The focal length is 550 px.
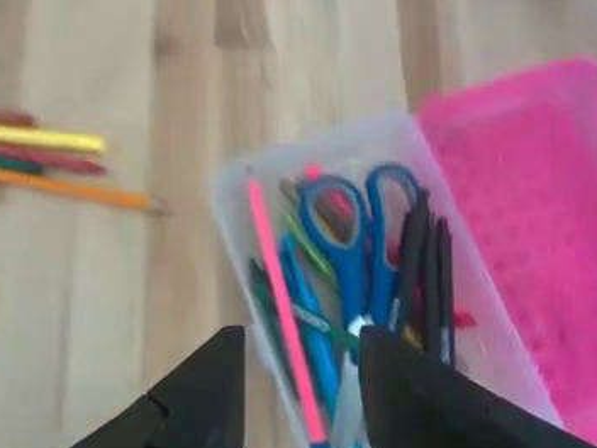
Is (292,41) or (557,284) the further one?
(292,41)

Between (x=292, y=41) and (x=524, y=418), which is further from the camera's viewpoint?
(x=292, y=41)

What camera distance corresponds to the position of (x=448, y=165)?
37.4 centimetres

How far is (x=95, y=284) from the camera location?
0.324 metres

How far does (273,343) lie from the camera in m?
0.309

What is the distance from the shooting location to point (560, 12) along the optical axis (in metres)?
0.432

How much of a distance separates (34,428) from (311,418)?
0.156 metres

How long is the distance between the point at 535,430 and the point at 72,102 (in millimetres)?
361

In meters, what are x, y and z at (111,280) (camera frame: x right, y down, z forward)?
(-0.114, 0.034, 0.326)

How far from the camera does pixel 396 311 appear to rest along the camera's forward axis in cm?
31.2

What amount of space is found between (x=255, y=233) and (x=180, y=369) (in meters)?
0.255

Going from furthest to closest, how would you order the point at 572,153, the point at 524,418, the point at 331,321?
the point at 572,153
the point at 331,321
the point at 524,418

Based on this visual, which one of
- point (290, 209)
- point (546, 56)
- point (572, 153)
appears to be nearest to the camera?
point (290, 209)

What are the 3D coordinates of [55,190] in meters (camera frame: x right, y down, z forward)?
(-0.154, -0.021, 0.338)

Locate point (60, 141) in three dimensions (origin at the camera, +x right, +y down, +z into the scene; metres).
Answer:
(-0.153, -0.053, 0.344)

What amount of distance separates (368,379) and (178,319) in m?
0.243

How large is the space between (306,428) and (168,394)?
0.779ft

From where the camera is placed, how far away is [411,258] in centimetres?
31.7

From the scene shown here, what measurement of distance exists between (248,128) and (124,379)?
7.03 inches

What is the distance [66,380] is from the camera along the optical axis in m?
0.304

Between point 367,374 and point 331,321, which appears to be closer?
point 367,374

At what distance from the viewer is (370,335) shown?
10.3 cm

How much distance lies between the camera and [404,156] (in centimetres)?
34.3
